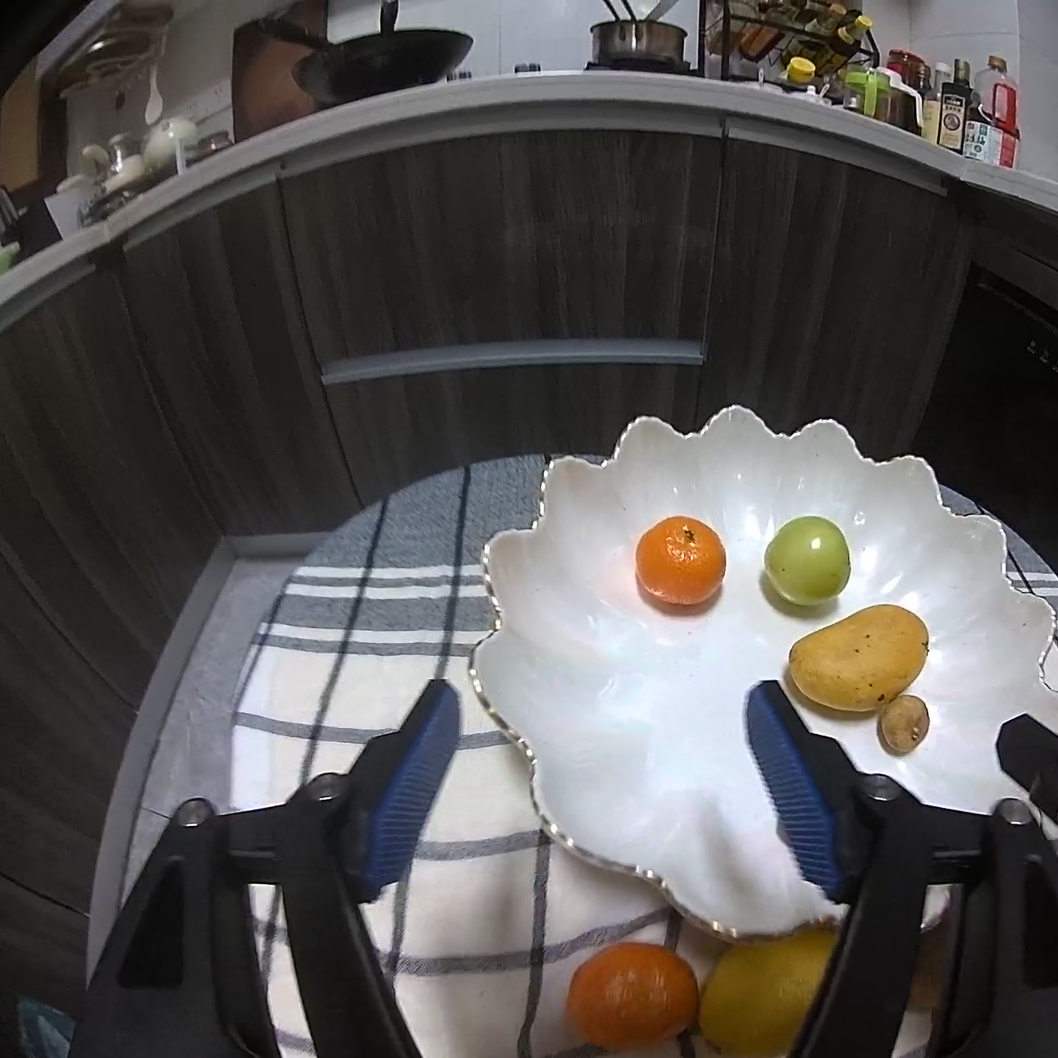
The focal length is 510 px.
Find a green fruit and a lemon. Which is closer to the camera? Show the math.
Green fruit: at (806, 560), depth ≈ 24.4 cm
Lemon: at (765, 975), depth ≈ 11.4 cm
Comparison: 11.4 < 24.4
Closer: lemon
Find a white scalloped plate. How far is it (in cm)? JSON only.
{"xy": [619, 697], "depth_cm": 23.4}
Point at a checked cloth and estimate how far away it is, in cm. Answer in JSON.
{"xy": [492, 919], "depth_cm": 16.3}
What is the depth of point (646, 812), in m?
0.187
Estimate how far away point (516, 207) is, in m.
0.525
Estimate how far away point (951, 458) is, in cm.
65.4
